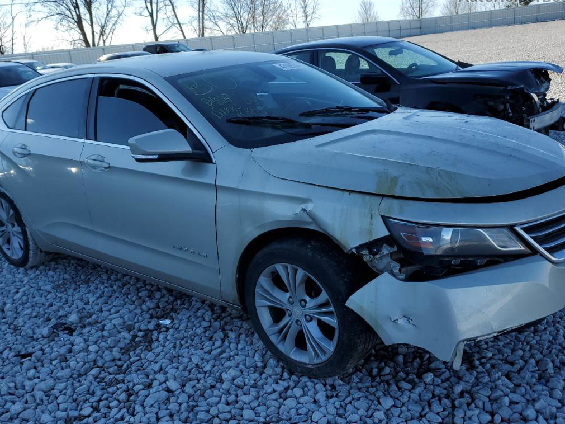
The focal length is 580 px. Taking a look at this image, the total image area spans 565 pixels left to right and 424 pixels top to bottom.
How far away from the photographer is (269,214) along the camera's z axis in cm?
287

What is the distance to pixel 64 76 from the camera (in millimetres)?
4232

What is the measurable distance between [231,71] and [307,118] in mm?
677

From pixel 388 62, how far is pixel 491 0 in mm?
65836

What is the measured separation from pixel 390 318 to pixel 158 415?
1.31 meters

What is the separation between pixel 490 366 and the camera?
3.06 m

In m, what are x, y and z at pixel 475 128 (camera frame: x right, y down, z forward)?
(1.06, -0.46, 3.18)

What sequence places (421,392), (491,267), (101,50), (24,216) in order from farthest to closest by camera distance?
(101,50), (24,216), (421,392), (491,267)

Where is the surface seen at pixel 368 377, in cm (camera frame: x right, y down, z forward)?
(45, 88, 306)

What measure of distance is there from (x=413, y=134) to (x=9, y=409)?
2624 mm

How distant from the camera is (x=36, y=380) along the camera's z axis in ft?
11.0

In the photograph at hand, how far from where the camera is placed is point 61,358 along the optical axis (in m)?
3.57

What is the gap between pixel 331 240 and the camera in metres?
2.78

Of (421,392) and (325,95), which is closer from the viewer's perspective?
(421,392)

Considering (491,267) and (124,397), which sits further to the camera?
(124,397)

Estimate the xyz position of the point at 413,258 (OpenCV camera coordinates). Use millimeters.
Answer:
(562, 201, 2486)

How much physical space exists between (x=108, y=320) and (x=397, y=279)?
2312 millimetres

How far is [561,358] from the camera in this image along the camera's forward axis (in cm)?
307

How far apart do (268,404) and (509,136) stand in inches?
74.5

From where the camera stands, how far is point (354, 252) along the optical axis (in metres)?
2.64

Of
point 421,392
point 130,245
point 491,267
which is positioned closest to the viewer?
point 491,267

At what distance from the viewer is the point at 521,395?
281 cm

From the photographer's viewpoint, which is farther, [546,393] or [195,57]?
[195,57]
